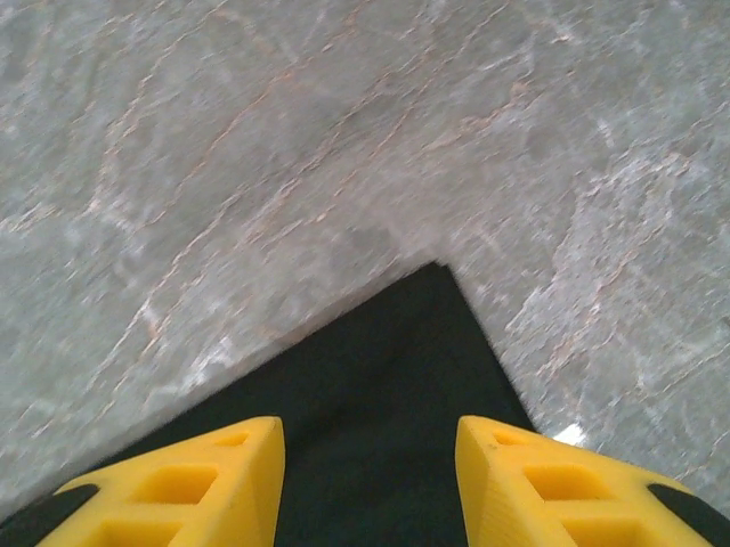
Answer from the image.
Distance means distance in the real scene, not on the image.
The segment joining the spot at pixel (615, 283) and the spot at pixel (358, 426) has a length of 11.5 centimeters.
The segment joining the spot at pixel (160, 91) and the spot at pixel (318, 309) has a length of 10.3 centimeters.
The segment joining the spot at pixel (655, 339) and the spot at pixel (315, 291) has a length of 13.6 centimeters.
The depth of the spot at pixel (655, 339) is 17.5 centimeters.
